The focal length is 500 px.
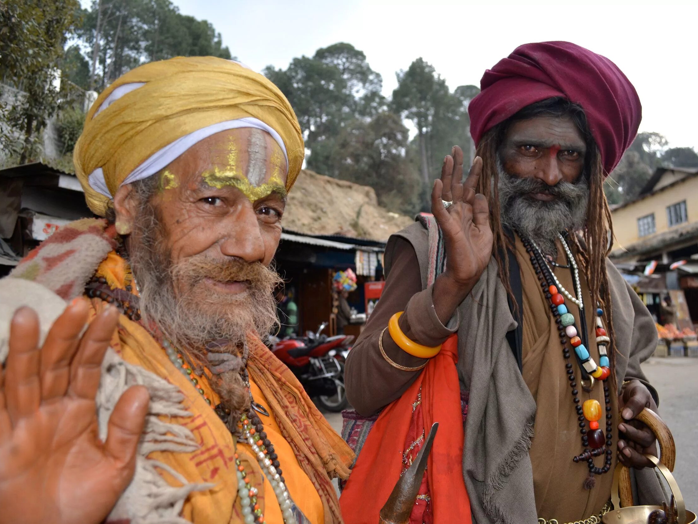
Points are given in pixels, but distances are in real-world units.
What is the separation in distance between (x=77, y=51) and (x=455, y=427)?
32.6m

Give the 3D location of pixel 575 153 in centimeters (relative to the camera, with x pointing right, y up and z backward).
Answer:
(97, 46, -212)

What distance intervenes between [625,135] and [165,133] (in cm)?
196

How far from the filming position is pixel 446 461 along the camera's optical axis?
5.29 feet

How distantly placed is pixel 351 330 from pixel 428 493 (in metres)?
10.0

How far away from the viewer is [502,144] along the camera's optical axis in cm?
216

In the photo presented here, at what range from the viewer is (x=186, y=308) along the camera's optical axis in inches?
52.0

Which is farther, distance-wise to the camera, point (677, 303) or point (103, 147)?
point (677, 303)

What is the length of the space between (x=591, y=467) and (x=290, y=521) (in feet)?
3.69

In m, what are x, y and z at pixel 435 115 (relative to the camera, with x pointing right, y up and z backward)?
(7.79, 13.25, -45.21)

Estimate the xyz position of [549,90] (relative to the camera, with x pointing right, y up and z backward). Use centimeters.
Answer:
(82, 70, -204)

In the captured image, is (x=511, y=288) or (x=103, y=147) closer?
(x=103, y=147)

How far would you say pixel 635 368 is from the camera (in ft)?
7.21

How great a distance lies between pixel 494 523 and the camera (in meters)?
1.56

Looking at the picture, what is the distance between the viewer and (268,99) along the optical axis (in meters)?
1.47

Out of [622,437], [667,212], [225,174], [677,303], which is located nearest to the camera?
[225,174]

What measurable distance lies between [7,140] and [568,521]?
9679 millimetres

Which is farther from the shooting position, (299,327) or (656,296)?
(656,296)

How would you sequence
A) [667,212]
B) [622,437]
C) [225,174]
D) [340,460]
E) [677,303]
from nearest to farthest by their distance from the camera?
[225,174]
[340,460]
[622,437]
[677,303]
[667,212]

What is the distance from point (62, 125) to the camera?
19006mm

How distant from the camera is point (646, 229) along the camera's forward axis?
3074 cm

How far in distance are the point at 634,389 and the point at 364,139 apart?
30871mm

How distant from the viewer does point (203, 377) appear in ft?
4.44
